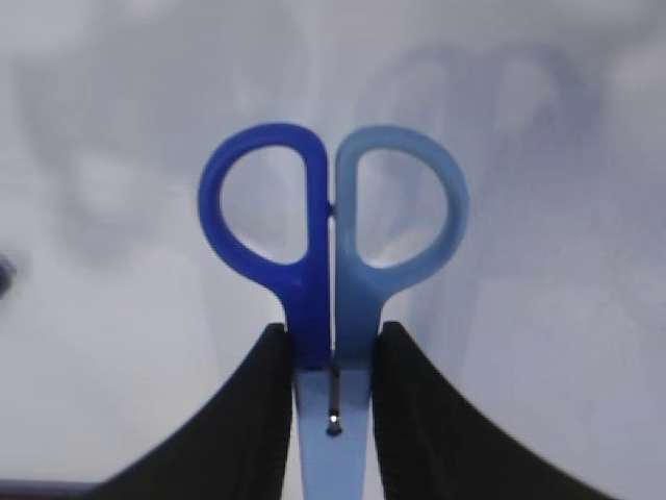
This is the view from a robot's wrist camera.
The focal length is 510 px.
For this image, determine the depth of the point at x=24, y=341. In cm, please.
16.1 cm.
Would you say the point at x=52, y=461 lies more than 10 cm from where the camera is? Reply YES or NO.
YES.
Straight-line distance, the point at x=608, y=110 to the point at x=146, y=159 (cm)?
12.9 cm.
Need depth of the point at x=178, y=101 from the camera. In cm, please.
13.5 cm.
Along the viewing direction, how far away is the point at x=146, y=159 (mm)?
141 mm.
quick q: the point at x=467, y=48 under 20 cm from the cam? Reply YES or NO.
YES.
